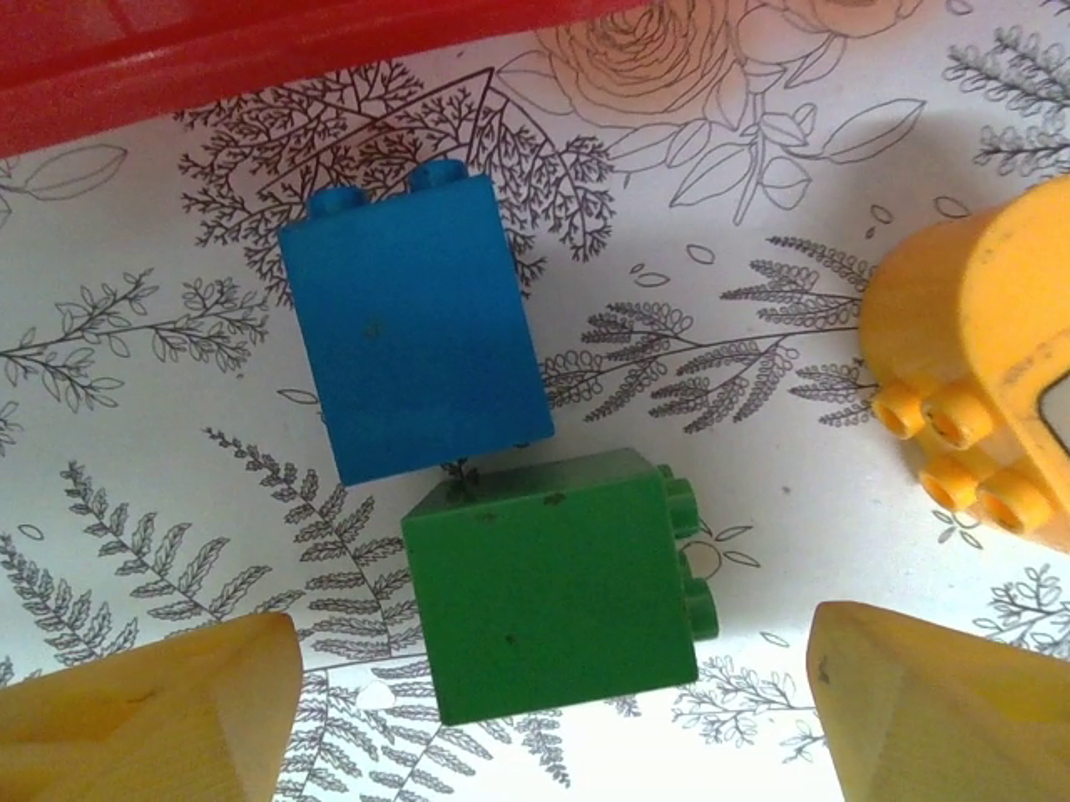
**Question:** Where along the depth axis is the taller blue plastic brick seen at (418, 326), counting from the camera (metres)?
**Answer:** 0.092 m

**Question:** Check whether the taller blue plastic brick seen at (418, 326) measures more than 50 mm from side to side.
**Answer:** no

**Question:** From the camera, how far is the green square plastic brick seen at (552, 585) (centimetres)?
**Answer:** 9.3 cm

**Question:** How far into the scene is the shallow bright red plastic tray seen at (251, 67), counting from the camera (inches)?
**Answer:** 3.7 in

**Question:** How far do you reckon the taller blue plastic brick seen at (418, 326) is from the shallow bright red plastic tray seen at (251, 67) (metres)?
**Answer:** 0.045 m

